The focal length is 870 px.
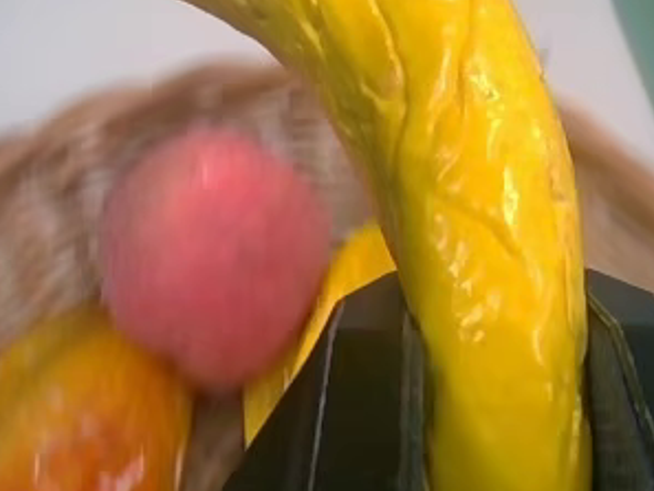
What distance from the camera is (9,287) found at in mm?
229

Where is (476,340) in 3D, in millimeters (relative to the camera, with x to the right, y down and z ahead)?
(13, 8, 72)

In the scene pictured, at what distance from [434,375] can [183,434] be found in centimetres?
16.4

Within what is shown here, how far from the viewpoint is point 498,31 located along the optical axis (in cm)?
8.2

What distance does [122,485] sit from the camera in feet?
0.67

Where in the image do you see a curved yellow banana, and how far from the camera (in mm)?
(388, 93), 82 mm

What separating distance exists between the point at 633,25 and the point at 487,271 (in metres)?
0.45

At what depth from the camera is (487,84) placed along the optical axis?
79mm

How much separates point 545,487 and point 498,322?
0.01 metres

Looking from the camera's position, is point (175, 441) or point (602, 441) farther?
point (175, 441)

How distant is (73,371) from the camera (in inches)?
8.35

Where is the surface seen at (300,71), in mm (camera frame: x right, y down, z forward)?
(-3, -18, 91)

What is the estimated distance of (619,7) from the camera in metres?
0.48

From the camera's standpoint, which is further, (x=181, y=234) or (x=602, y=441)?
(x=181, y=234)

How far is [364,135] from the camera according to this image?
84 mm

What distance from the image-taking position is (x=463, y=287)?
7.4 cm

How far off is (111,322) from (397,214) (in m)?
0.16
